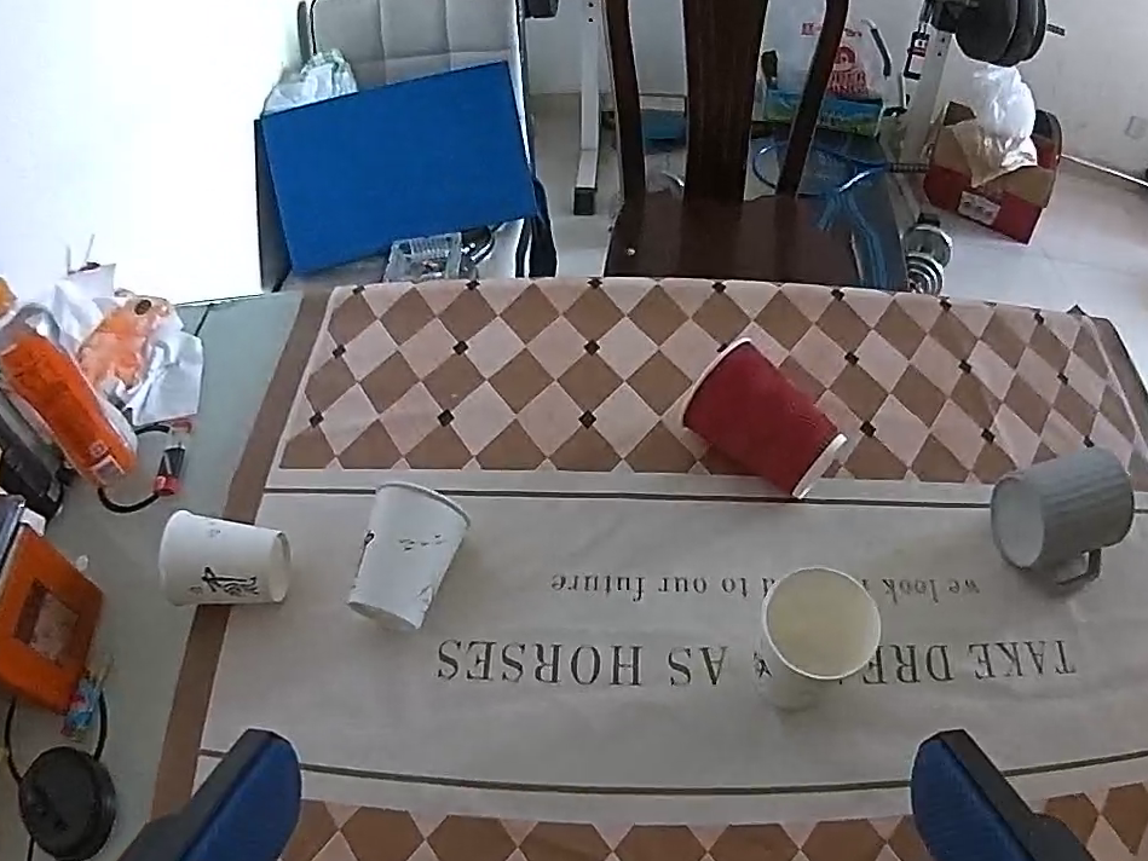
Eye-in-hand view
For a 120 millimetres opening, is the red ribbed paper cup at (748, 410) narrow enough? (yes/no) yes
Hey, how wide's the small white cup at (417, 530)? Give it in mm. around 61 millimetres
How long is the small white cup at (417, 530) from one end to the other? Give it in mm. around 99 millimetres
Guess how far the tall white cup at (209, 562) is from the lens. Give it in mm. around 489 millimetres
Between the small white cup at (417, 530) and the orange bottle at (35, 365), how far is it? Give it in mm. around 353 millimetres
How long is the red ribbed paper cup at (748, 410), as best you can tell? Give it in mm. around 118 millimetres
